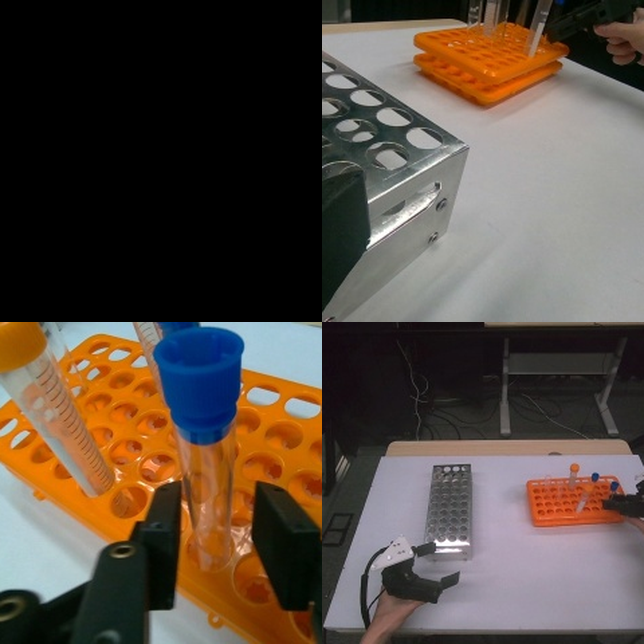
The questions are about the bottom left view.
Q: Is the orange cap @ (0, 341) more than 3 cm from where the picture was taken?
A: yep
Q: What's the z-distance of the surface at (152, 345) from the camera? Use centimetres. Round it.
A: Depth: 14 cm.
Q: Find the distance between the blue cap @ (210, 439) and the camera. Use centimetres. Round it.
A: It's roughly 5 cm from the lens.
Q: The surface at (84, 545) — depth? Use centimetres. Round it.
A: 19 cm.
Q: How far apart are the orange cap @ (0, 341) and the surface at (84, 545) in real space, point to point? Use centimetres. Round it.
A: Around 13 cm, point to point.
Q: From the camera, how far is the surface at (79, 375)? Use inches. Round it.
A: 8 in or so.
